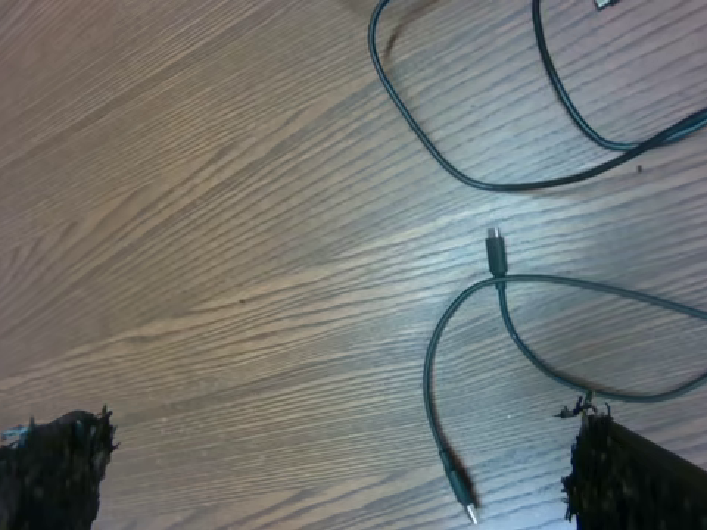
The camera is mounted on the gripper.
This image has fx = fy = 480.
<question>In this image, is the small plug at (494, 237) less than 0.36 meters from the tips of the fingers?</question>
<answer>yes</answer>
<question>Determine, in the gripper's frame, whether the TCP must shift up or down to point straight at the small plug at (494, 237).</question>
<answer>down</answer>
